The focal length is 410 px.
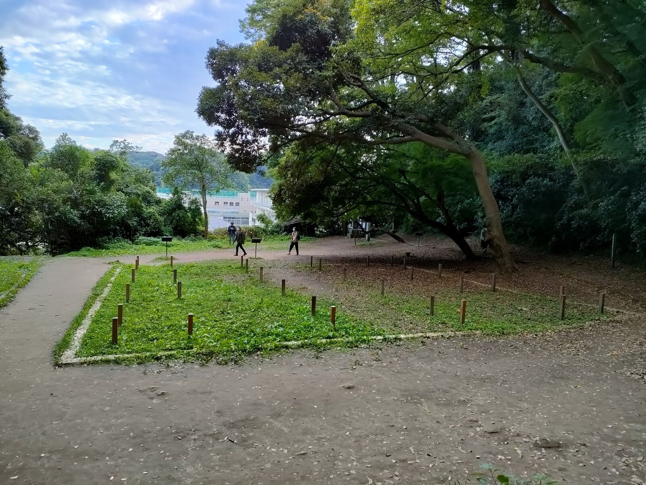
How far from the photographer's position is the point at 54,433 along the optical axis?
3996 mm

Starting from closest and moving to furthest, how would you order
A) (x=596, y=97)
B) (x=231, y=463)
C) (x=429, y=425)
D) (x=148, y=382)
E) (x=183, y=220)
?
(x=231, y=463) < (x=429, y=425) < (x=148, y=382) < (x=596, y=97) < (x=183, y=220)

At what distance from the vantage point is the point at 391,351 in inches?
256

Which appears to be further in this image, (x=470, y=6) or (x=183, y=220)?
(x=183, y=220)

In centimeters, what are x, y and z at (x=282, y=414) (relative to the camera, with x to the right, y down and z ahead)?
(-44, 185, 446)

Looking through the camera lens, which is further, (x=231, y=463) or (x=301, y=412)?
(x=301, y=412)

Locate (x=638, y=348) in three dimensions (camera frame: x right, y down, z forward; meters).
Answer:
(5.28, 1.78, 6.95)

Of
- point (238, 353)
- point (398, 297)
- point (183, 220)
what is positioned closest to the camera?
point (238, 353)

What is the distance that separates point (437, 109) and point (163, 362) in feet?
41.1

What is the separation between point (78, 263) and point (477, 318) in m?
14.8

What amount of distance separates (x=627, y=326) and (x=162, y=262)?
1531 cm

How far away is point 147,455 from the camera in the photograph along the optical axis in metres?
3.66

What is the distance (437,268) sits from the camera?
15.9 m

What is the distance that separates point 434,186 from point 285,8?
27.5 feet

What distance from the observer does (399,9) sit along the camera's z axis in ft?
39.1

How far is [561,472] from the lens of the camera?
3492 mm

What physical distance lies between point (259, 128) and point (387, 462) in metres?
10.5

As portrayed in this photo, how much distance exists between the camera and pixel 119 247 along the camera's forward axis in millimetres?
21500

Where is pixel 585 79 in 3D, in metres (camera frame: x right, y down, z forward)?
(8.49, -5.27, 13.41)

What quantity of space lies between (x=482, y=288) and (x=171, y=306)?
27.7 ft

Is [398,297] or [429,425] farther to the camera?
[398,297]

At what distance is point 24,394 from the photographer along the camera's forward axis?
480 cm

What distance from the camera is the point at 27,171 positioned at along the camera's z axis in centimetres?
2041
